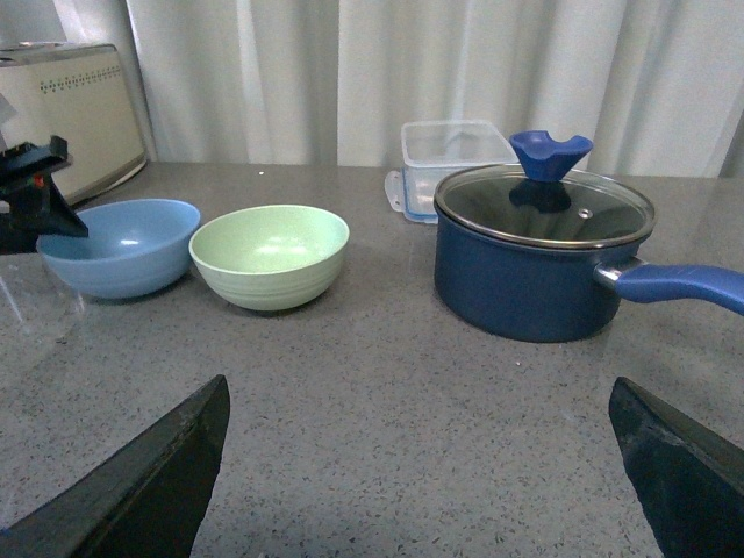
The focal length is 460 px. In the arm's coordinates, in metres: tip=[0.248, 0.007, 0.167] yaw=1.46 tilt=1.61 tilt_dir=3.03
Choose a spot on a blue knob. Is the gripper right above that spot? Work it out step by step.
Blue knob: at (546, 159)
Going straight down, the gripper lands: below the picture
Gap right in the picture ≈ 0.118 m
Gap up in the picture ≈ 0.262 m
Picture right, in the arm's axes = (cos(yaw), sin(yaw)) = (cos(1.46), sin(1.46)) = (0.111, 0.994)
Picture up, in the arm's axes = (-sin(yaw), cos(yaw)) = (-0.994, 0.111)
Move = gap right * picture right + gap up * picture up = 0.118 * (0.111, 0.994) + 0.262 * (-0.994, 0.111) = (-0.247, 0.146) m
New position = tip + move = (0.248, 0.007) + (-0.247, 0.146) = (0.001, 0.153) m
Distance to move = sqrt((-0.247)^2 + 0.146^2) = 0.287 m
Lined up (within 0.02 m)? 0.287 >= 0.02, so no
